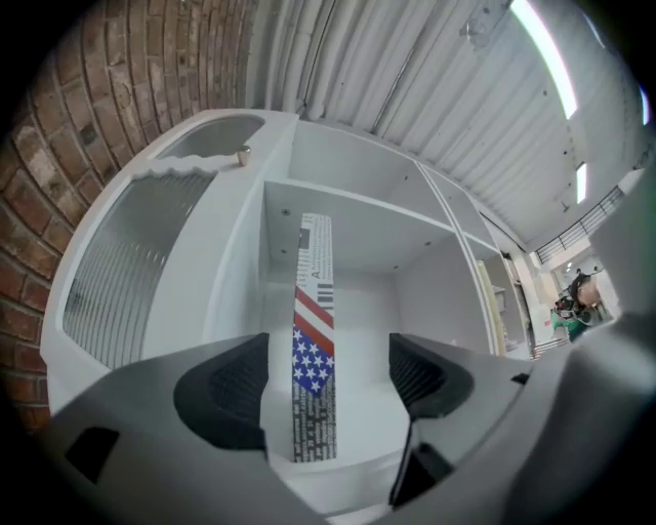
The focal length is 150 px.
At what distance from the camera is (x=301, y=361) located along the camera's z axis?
0.360ft

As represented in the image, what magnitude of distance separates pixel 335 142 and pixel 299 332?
497 millimetres

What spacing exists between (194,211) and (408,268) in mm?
476

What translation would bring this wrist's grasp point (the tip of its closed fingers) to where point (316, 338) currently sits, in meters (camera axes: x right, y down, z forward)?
(-0.019, 0.012, 0.012)

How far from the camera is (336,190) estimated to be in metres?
0.220

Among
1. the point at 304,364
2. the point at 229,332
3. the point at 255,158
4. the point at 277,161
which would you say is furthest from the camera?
the point at 277,161

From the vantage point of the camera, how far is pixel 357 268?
43.3 centimetres

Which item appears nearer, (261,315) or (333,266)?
(261,315)

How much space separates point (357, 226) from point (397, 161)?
0.359 metres

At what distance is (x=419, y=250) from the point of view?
35.0 cm

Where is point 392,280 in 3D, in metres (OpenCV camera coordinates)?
(0.201, 0.061, 0.474)

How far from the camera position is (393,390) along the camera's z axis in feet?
1.086

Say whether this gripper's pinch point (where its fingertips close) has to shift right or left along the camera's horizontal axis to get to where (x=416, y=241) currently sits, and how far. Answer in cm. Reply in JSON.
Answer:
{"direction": "right", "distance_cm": 18.7}

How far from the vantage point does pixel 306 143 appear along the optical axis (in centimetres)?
39.2

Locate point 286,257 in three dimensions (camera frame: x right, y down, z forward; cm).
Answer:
(-10.7, -0.9, 37.7)

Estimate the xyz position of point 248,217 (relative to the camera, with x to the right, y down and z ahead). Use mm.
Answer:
(-91, -49, 159)

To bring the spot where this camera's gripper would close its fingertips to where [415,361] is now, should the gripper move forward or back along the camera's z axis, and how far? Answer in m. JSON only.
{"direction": "back", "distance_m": 0.056}

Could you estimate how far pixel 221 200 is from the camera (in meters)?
0.138

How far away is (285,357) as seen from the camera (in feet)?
0.990

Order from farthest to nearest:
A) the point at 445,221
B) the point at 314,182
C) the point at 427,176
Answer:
the point at 314,182 → the point at 427,176 → the point at 445,221

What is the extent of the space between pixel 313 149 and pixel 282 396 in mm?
654

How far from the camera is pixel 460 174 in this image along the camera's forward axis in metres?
1.357

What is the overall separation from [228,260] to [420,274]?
1.364ft

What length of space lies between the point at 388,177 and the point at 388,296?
16.16 inches

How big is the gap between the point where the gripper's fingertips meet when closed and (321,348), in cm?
2.5

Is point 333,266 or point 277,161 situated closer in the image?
point 277,161

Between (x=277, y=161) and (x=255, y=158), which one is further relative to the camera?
(x=277, y=161)
